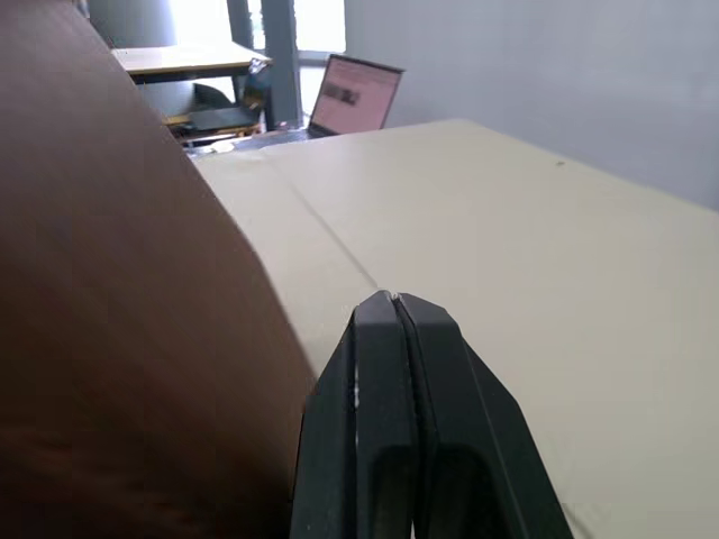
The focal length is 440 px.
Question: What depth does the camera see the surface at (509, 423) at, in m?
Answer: Around 0.063 metres

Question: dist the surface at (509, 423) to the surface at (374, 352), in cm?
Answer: Around 2.2 centimetres

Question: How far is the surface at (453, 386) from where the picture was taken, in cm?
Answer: Around 6.4 centimetres

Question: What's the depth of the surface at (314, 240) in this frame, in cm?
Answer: Around 43.6 centimetres

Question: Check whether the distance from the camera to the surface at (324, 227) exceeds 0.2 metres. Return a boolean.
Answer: True

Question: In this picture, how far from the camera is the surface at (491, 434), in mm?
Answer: Around 60 millimetres

